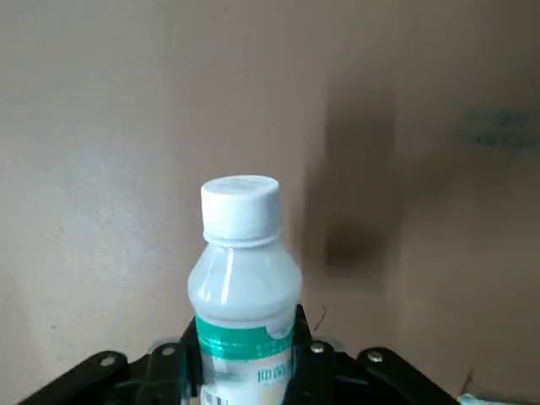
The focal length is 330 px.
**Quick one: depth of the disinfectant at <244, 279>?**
It's 111 mm away.

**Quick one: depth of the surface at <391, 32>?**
It's 159 mm away.

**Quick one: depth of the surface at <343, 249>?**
It's 196 mm away.

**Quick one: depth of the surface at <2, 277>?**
It's 228 mm away.

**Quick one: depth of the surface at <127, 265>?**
It's 215 mm away.

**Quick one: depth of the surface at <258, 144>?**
It's 182 mm away.

